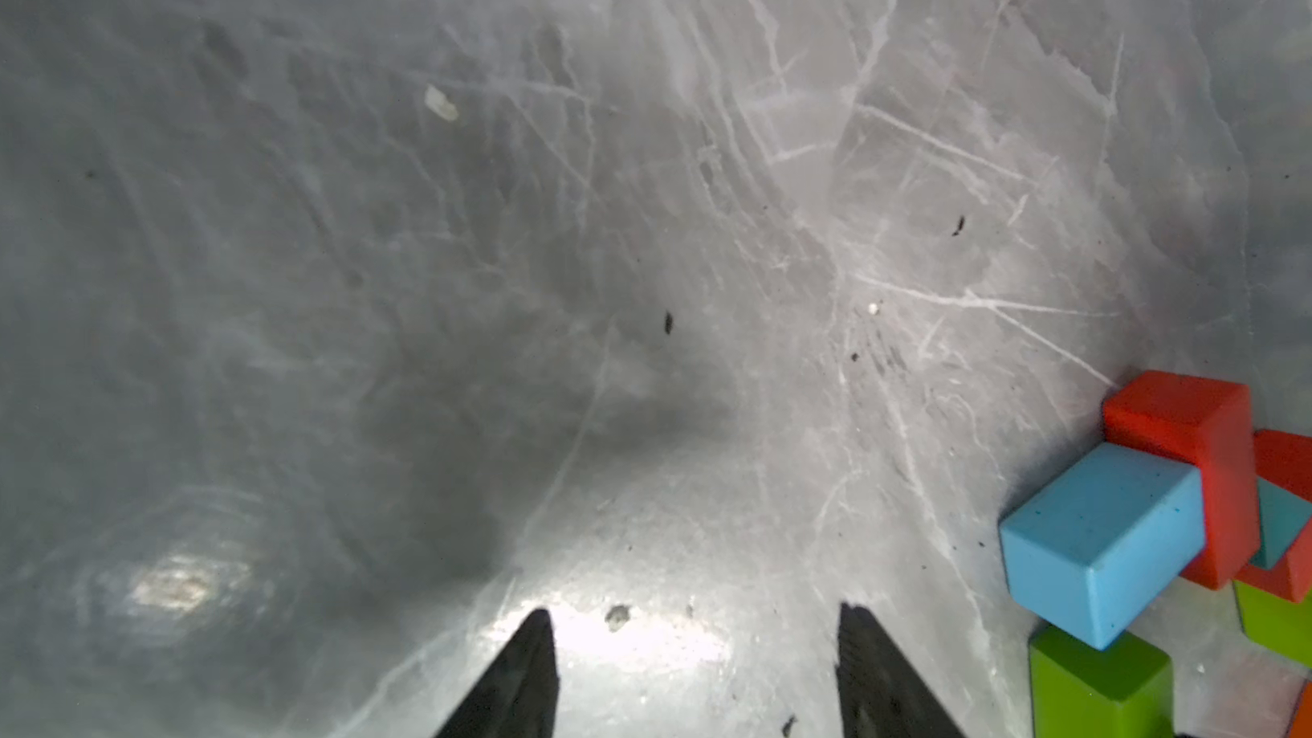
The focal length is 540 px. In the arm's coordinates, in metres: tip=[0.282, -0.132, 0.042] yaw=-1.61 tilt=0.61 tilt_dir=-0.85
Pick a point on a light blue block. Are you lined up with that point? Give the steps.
Light blue block: at (1106, 532)
Spot straight below the gripper: (656, 558)
Error right in the image: about 0.128 m
Error up in the image: about -0.009 m (measured in the arm's xy plane; from this camera angle, the point appears above the landing spot)
Image right, in the arm's axes = (cos(yaw), sin(yaw)) = (cos(-1.61), sin(-1.61)) = (-0.039, -0.999)
Image up, in the arm's axes = (-sin(yaw), cos(yaw)) = (0.999, -0.039)
Move = error right * image right + error up * image up = 0.128 * (-0.039, -0.999) + (-0.009) * (0.999, -0.039) = (-0.014, -0.128) m
Goal = tip + move = (0.282, -0.132) + (-0.014, -0.128) = (0.268, -0.260) m
Length of the move = sqrt((-0.014)^2 + (-0.128)^2) = 0.129 m
Lined up (within 0.02 m)? 0.129 >= 0.02, so no
